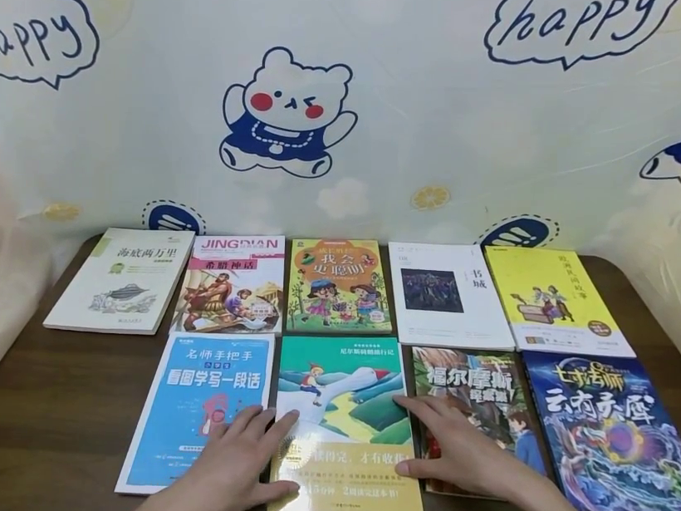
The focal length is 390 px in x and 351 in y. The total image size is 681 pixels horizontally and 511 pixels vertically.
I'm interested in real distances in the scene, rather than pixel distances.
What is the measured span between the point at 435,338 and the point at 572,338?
0.686 feet

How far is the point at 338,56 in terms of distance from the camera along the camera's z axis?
0.480m

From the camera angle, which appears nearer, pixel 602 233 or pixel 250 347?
pixel 250 347

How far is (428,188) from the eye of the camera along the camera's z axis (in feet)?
2.133

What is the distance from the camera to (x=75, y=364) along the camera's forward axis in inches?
20.73

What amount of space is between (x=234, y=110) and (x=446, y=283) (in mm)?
463

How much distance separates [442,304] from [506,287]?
12.3 centimetres

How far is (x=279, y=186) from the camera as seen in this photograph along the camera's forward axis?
0.650 m

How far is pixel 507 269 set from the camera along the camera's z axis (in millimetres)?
731

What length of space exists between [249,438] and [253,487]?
50 millimetres

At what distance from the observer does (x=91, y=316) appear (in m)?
0.577

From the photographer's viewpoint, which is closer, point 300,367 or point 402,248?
point 300,367

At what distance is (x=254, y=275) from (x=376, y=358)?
26.1 cm

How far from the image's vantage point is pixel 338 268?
69.7 cm

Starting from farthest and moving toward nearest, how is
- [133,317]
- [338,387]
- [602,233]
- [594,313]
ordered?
[602,233]
[594,313]
[133,317]
[338,387]

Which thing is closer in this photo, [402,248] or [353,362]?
[353,362]

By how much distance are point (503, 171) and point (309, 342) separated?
1.361 ft

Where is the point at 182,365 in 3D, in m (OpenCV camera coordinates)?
(-0.220, 0.170, 0.526)

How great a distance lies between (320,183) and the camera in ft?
2.131

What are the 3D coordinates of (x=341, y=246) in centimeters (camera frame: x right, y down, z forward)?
(0.1, -2.0, 74.5)

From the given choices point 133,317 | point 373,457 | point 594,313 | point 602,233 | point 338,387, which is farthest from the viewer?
point 602,233

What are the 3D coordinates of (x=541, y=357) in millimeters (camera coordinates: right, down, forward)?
(295, 167, 601)

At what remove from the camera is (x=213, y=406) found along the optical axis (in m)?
0.489
